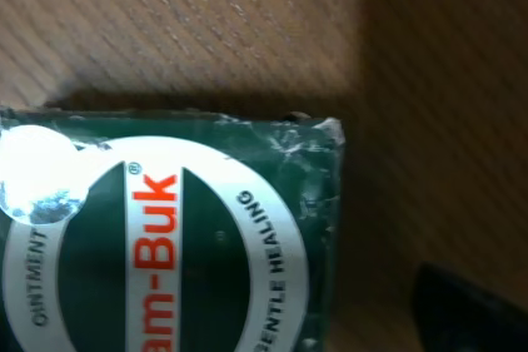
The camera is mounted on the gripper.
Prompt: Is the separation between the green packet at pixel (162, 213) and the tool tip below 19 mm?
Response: no

